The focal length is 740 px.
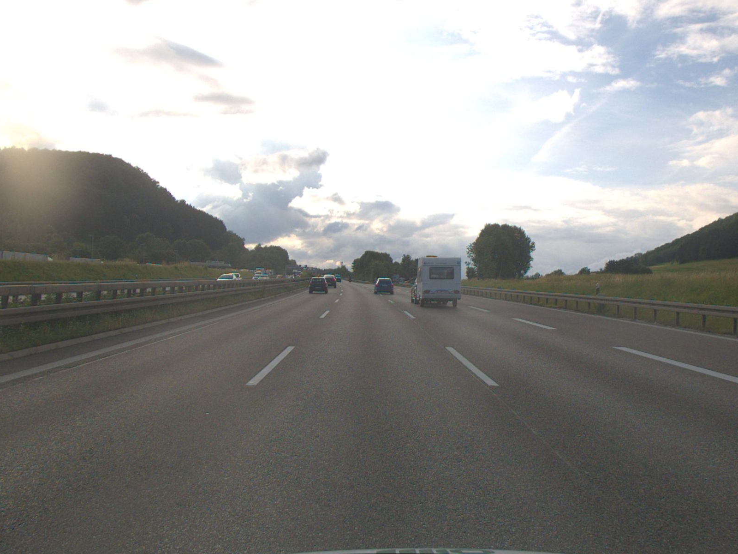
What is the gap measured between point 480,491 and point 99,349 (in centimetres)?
1205

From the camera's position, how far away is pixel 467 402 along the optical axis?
9077 millimetres

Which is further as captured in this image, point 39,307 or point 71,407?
point 39,307

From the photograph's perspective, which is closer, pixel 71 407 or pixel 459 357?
pixel 71 407

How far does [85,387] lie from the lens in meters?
10.4

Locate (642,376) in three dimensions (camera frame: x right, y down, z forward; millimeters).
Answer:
(4308, 1490, 11601)

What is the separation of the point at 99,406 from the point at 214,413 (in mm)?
1502

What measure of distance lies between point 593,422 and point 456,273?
29492 millimetres

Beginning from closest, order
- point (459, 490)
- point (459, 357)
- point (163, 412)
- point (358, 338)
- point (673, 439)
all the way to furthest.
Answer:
point (459, 490) → point (673, 439) → point (163, 412) → point (459, 357) → point (358, 338)

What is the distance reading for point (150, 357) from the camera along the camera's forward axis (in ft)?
46.4

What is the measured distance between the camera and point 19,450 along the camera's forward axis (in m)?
6.62

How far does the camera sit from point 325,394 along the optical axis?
9.74m

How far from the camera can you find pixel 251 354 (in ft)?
47.9

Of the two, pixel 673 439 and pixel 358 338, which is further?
pixel 358 338

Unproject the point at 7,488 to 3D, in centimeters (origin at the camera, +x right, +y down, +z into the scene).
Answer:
(-259, 145, 546)

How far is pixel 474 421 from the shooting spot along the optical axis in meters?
7.93

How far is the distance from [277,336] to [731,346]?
35.5 feet

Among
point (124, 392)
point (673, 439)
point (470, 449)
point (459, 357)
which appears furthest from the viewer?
point (459, 357)

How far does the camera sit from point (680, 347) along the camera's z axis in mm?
16290

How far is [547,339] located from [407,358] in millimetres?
5795

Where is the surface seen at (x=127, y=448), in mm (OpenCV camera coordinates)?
(-2132, 1442, 6676)

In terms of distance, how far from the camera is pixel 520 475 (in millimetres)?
5745

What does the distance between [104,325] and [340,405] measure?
12433mm
